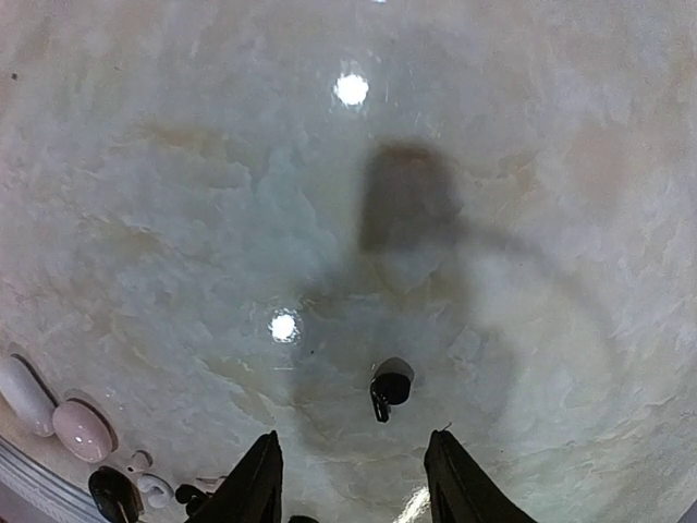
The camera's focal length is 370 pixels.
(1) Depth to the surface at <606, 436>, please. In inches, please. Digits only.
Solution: 7
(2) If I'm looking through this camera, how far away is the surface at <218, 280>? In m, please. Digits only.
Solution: 0.16
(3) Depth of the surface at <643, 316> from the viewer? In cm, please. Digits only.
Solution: 15
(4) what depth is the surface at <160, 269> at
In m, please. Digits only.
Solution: 0.16
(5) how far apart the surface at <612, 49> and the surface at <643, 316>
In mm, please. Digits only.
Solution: 135
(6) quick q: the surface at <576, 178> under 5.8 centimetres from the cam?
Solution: No.
